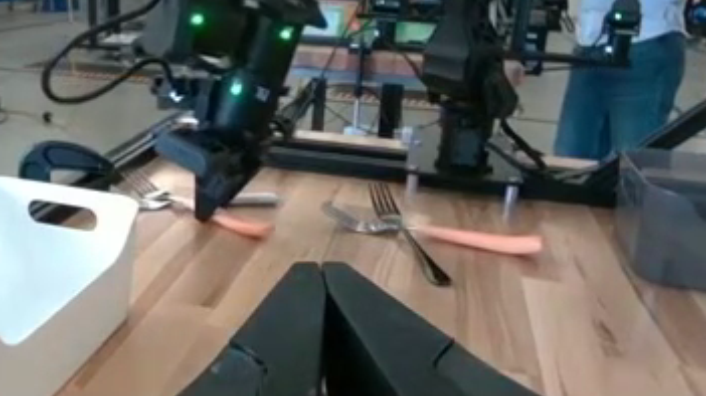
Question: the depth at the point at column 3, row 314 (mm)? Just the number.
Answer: 425

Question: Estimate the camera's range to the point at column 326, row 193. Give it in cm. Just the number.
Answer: 71.2

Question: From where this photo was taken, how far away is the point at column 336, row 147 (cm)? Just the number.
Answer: 82.4

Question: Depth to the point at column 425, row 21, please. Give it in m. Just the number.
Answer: 1.830

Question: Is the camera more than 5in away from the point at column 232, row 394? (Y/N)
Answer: N

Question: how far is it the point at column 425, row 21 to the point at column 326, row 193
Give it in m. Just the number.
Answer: 1.239

